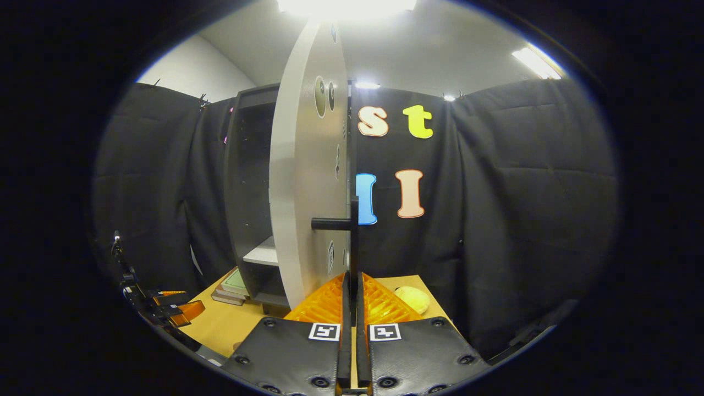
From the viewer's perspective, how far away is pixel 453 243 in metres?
0.87

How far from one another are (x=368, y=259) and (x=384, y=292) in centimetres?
89.9

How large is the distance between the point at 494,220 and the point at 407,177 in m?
0.55

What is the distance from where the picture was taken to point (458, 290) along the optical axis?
0.78 m

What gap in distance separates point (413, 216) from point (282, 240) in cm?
94.4

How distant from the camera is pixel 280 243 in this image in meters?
0.10

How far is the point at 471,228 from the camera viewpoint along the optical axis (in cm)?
79.3

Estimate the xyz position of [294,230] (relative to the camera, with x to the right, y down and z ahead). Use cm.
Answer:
(-3.4, 1.8, 9.7)

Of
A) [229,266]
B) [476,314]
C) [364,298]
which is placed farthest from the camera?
[229,266]

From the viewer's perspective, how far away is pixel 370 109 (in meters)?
0.87

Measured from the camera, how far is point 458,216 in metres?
0.86

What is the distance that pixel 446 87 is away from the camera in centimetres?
90.5

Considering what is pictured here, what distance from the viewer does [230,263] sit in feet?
2.85

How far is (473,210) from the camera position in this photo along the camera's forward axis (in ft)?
2.60

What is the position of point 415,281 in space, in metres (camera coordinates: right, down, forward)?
(0.347, 0.496, 0.840)

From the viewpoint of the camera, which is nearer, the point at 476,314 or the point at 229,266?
the point at 476,314

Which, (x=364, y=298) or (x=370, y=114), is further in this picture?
(x=370, y=114)

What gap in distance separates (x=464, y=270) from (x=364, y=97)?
1.26 meters

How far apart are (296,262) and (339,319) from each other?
0.153ft

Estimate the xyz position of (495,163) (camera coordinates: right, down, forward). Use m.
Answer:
(0.720, -0.222, 0.654)

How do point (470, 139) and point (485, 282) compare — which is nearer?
point (485, 282)

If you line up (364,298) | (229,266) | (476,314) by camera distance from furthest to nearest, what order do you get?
(229,266) > (476,314) > (364,298)

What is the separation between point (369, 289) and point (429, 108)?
4.027ft
